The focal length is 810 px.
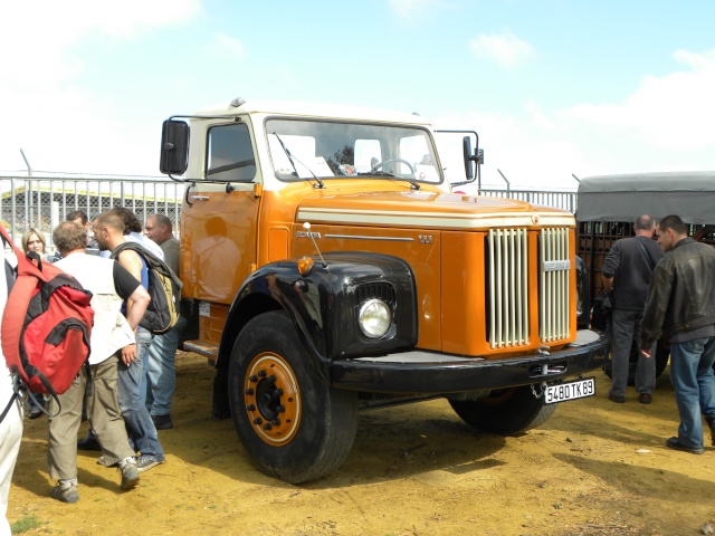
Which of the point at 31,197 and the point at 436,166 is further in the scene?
the point at 31,197

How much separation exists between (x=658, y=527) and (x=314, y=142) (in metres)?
3.53

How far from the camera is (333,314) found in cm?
455

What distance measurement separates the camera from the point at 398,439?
243 inches

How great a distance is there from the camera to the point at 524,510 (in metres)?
4.64

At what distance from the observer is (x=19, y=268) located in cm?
291

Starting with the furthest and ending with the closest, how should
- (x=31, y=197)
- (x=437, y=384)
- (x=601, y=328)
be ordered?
1. (x=31, y=197)
2. (x=601, y=328)
3. (x=437, y=384)

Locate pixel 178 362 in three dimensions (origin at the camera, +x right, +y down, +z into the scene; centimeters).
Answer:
(-214, 112, 961)

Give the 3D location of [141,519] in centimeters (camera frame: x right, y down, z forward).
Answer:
(-122, 142, 454)

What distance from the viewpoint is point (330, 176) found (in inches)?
238

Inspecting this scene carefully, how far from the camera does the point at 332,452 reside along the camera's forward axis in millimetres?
4773

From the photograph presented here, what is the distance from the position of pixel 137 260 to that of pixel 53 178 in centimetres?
670

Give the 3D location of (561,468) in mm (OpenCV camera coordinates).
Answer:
(1377, 1354, 5449)

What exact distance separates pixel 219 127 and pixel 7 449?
407cm

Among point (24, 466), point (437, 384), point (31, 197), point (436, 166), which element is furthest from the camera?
point (31, 197)

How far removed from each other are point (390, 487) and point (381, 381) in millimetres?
934

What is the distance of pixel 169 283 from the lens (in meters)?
5.70

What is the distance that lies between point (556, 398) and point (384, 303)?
4.14ft

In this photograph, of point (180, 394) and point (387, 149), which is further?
point (180, 394)

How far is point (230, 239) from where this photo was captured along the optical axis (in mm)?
6109

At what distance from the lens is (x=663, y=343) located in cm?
812

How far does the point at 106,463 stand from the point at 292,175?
238 centimetres

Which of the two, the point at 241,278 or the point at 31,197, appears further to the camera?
the point at 31,197
